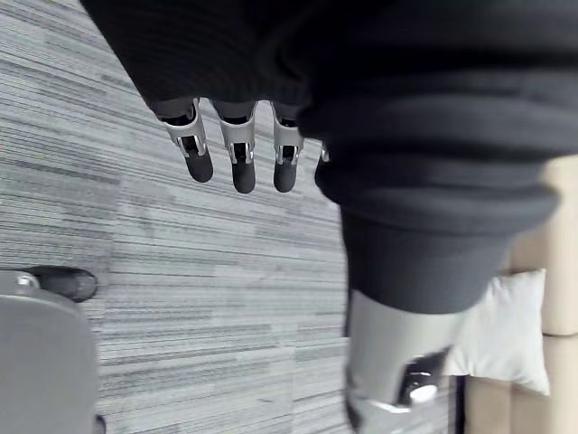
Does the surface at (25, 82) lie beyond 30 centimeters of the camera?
Yes.
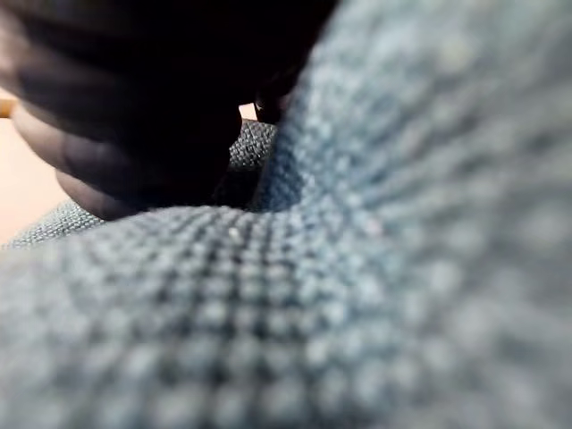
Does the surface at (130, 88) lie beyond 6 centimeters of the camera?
No.
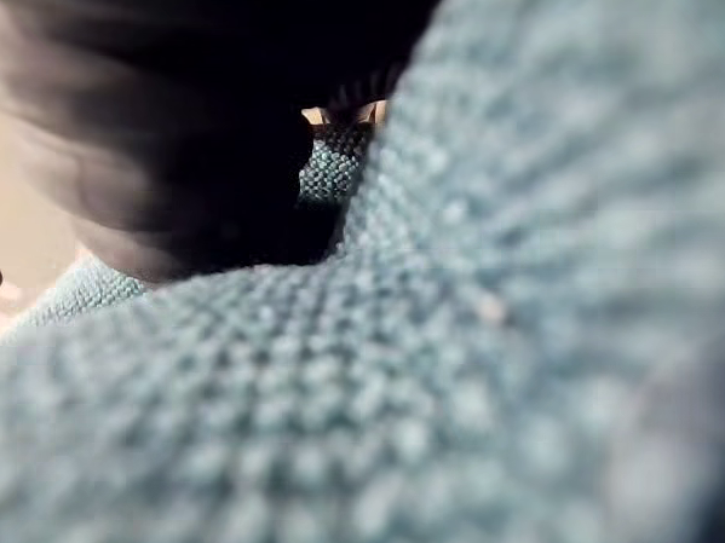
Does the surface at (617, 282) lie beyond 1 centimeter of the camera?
Yes.
